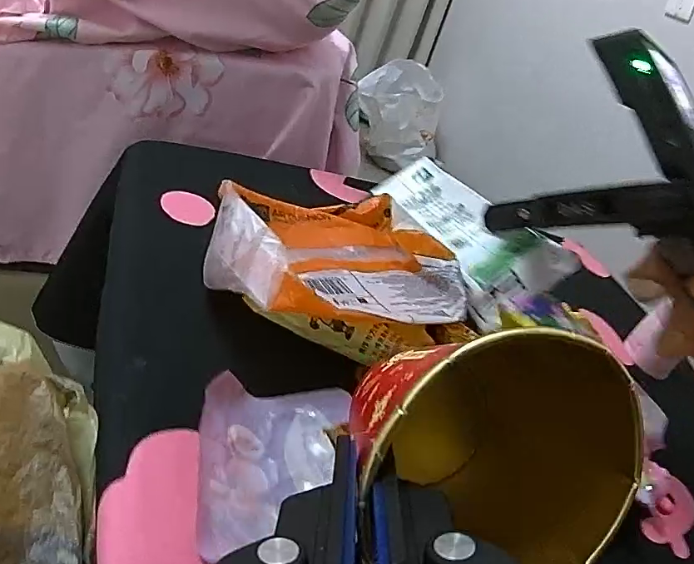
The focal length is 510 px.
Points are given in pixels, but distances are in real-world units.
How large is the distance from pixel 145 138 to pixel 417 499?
0.46 meters

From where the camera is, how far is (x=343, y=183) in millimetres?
461

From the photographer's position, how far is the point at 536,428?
146 millimetres

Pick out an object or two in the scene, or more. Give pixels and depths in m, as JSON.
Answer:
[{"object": "orange snack wrapper", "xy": [338, 272], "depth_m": 0.267}, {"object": "red-and-gold paper cup", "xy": [496, 438], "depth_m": 0.157}, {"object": "black table", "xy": [130, 330], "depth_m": 0.225}]

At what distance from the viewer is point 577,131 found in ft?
3.98

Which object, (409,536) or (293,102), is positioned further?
(293,102)

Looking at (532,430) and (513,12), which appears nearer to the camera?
(532,430)

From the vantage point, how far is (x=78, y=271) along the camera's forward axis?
1.505 ft

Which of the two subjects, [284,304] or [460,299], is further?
[460,299]

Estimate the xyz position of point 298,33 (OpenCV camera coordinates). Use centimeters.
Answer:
(-4.5, -23.0, 43.2)

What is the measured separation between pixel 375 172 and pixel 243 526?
1.82 metres

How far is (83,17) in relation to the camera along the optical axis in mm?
383

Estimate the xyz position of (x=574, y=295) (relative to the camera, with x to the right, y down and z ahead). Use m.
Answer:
(0.225, 0.010, 0.473)

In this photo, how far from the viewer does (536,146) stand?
54.81 inches

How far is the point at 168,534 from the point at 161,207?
22.6cm

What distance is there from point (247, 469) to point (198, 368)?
0.06m

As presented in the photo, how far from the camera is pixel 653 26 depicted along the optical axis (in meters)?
0.93

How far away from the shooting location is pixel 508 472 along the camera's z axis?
15.1 cm
